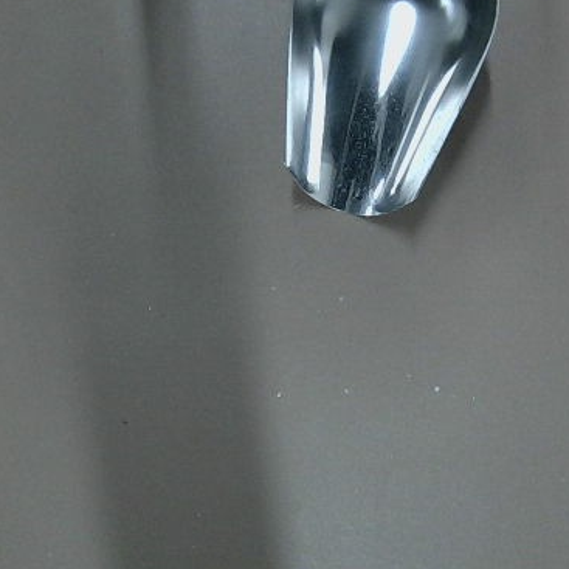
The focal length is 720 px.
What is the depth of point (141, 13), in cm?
37.6
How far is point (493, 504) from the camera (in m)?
0.377
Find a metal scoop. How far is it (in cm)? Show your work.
Pixel: (394, 6)
Opposite edges: (288, 65), (476, 72)
Size in pixels = sqrt((476 - 288)^2 + (72 - 65)^2) = 188 px
True size ≈ 9.2 cm
Depth = focal length * true size / size in pixels = 720 * 9.2 / 188 = 35.2 cm
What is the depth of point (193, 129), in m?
0.377
